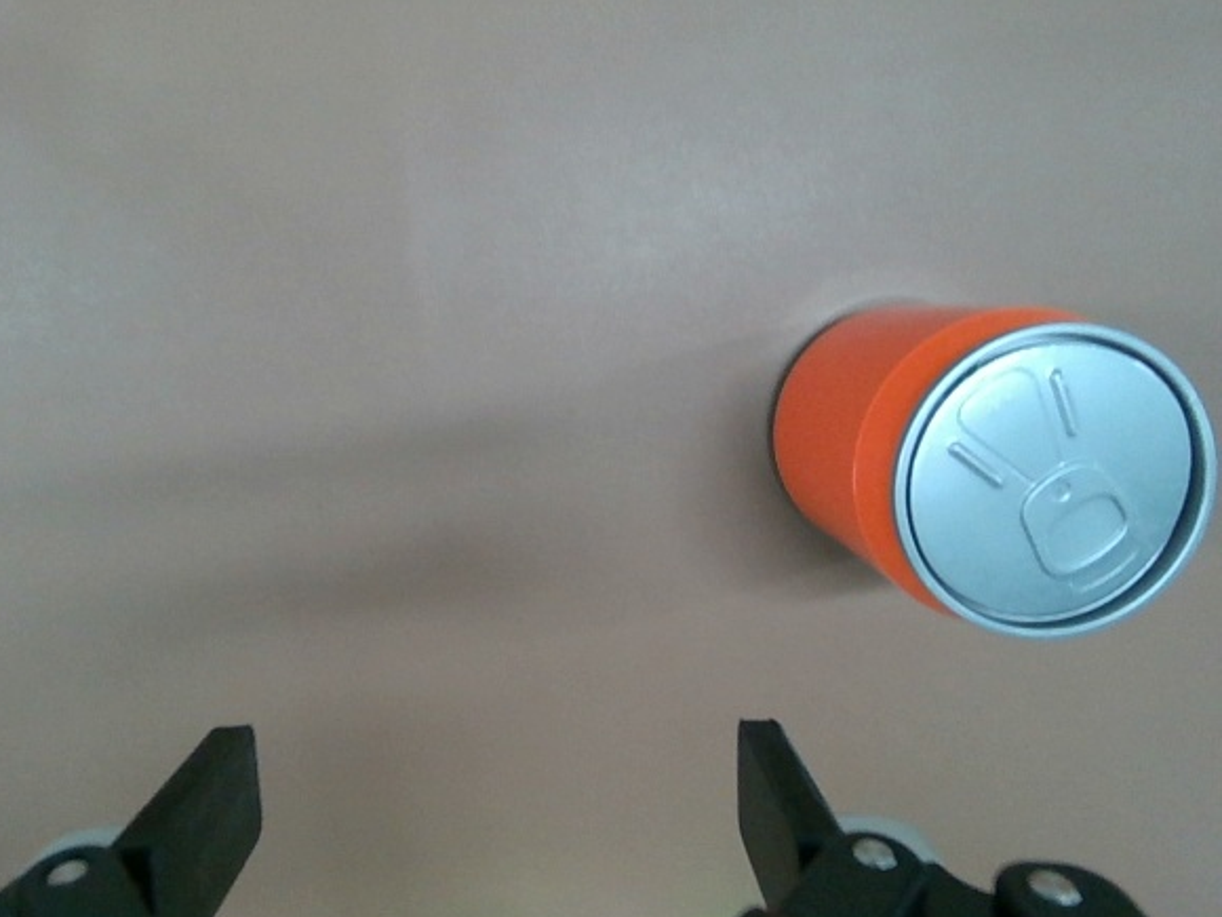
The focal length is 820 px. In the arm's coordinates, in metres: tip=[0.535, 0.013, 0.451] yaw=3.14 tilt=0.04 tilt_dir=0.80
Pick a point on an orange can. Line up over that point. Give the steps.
Orange can: at (1014, 460)
Going straight down, the gripper lands at: (548, 430)
Gap right in the picture ~ 0.243 m
Gap up in the picture ~ 0.008 m (measured parallel to the ground, though from here the point appears below the landing spot)
Picture right, in the arm's axes = (cos(yaw), sin(yaw)) = (cos(3.14), sin(3.14)) = (-1.000, 0.002)
Picture up, in the arm's axes = (-sin(yaw), cos(yaw)) = (-0.002, -1.000)
Move = gap right * picture right + gap up * picture up = 0.243 * (-1.000, 0.002) + 0.008 * (-0.002, -1.000) = (-0.243, -0.008) m
New position = tip + move = (0.535, 0.013) + (-0.243, -0.008) = (0.292, 0.005) m
Length of the move = sqrt((-0.243)**2 + (-0.008)**2) = 0.243 m
Lined up already (within 0.02 m)? 0.243 >= 0.02, so no
